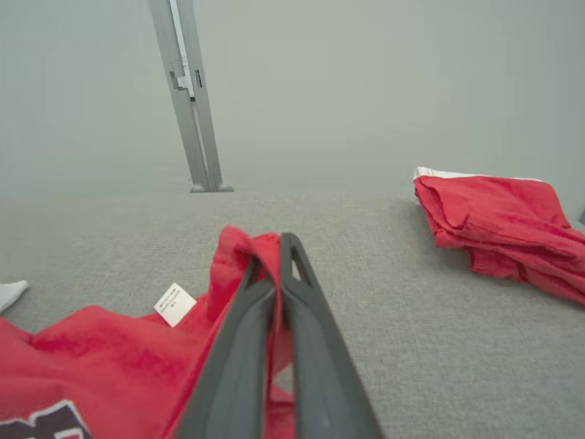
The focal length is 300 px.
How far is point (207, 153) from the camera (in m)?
0.722
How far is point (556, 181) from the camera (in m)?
0.690
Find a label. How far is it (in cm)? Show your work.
Location: (175, 303)
Endpoints: (162, 317), (185, 291)
Size in the image = √((185 - 162)² + (317 - 291)²) = 35 px
Real size ≈ 2.7 cm
Depth = focal length × real size / size in the image = 300 × 2.7 / 35 = 23.1 cm
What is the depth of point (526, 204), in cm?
30.7
